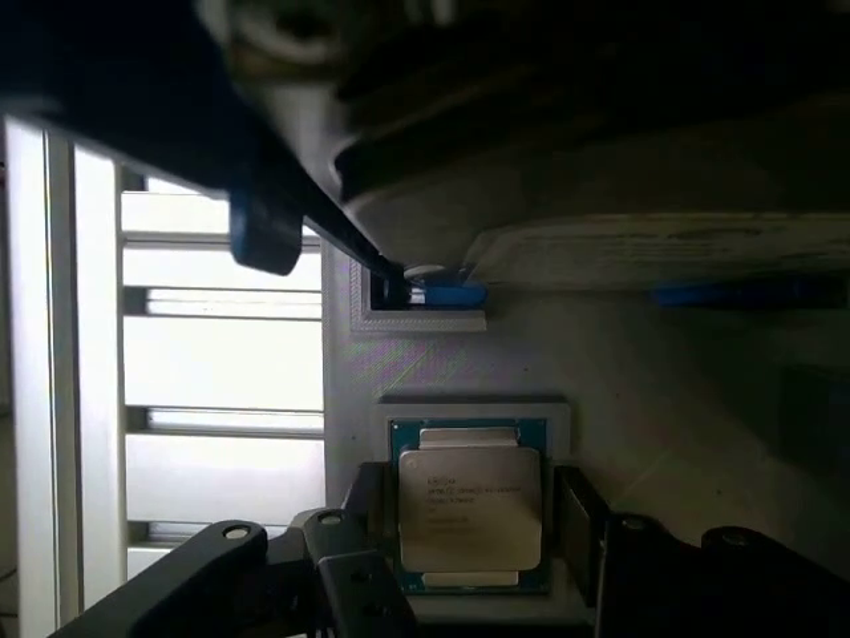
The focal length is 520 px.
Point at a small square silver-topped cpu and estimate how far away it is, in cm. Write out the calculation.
Position in the image: (470, 495)
Edges: (470, 428), (470, 573)
Span in pixels = 573 - 428 = 145 px
Actual span: about 4.2 cm
Distance from the camera = focal length * actual span / span in pixels = 520 * 4.2 / 145 = 15.1 cm
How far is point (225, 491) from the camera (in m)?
0.17
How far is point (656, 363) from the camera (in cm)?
16.2
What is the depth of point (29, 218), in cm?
16.8
